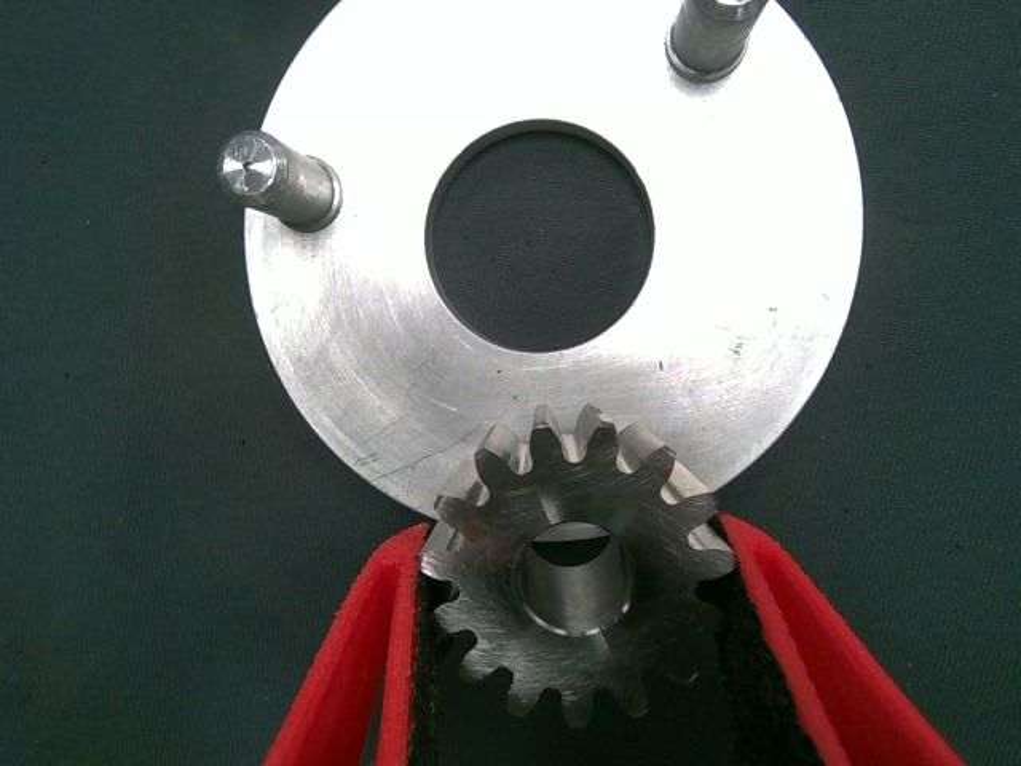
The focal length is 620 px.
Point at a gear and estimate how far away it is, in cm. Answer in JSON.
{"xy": [579, 572], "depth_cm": 9.1}
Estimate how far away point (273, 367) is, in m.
0.151
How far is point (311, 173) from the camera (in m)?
0.126
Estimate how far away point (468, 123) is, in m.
0.135
